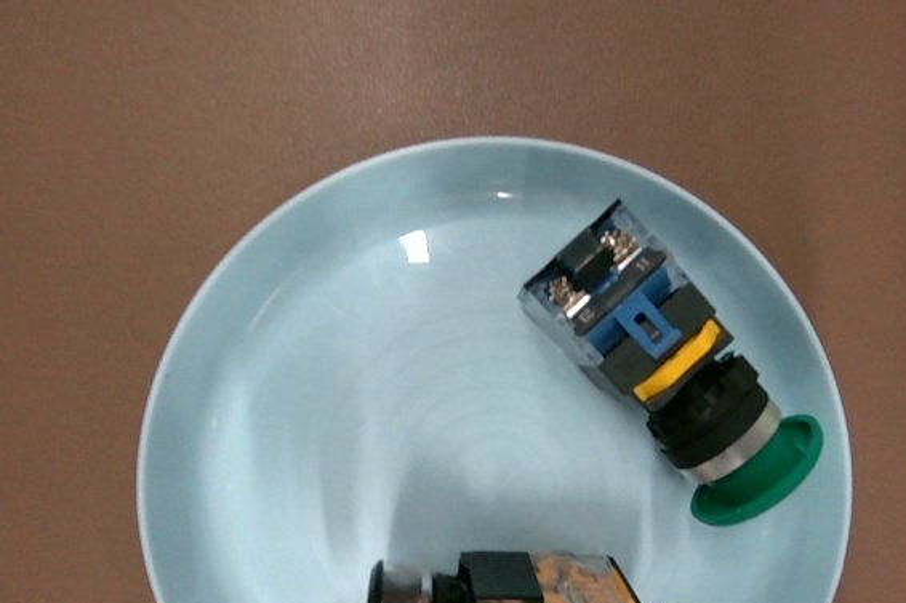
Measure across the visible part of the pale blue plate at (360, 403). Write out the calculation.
Real size ≈ 18.1 cm
Opposite edges: (140, 453), (849, 453)
Size in pixels = 849 - 140 = 709 px
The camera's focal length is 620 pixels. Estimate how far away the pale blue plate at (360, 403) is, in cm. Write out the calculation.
Distance = focal length · real size / size in pixels = 620 · 18.1 / 709 = 15.8 cm
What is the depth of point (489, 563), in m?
0.156
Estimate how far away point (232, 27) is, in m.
0.169
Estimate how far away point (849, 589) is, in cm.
18.3
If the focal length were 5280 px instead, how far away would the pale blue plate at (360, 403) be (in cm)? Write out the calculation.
Distance = focal length · real size / size in pixels = 5280 · 18.1 / 709 = 134.8 cm
